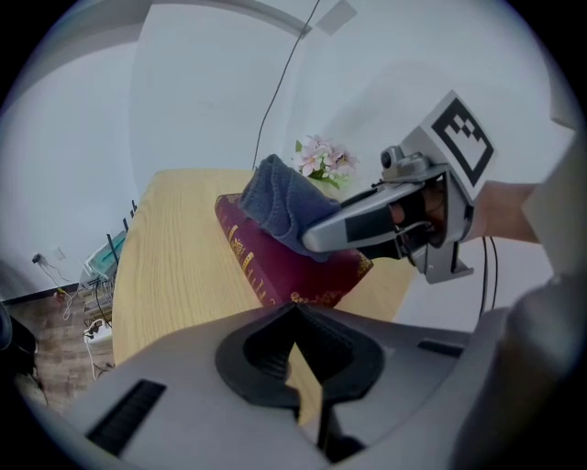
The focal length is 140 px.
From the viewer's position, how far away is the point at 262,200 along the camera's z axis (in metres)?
0.10

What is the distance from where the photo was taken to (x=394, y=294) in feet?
0.73

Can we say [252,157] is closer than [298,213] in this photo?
No

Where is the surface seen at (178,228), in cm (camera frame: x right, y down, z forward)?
(-18.6, -1.1, 18.6)

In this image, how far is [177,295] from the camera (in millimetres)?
118

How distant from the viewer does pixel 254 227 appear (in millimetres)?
176

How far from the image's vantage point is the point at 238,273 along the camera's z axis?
166 millimetres

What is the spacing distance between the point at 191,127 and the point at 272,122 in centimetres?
35.7

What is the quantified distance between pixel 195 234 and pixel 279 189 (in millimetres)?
169

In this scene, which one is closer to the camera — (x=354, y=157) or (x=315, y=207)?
(x=315, y=207)

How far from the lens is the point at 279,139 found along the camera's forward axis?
607 mm

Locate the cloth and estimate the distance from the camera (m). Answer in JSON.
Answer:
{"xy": [282, 207], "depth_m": 0.106}

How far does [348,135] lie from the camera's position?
0.43 m

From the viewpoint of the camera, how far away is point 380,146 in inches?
14.33

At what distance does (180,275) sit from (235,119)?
2.084ft

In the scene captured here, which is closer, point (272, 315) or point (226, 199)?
point (272, 315)

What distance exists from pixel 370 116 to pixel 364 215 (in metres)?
0.52

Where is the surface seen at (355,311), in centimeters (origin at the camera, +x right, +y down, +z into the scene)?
(8.8, 10.9, 17.2)

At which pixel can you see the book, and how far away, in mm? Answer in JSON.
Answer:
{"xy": [298, 267], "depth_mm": 143}
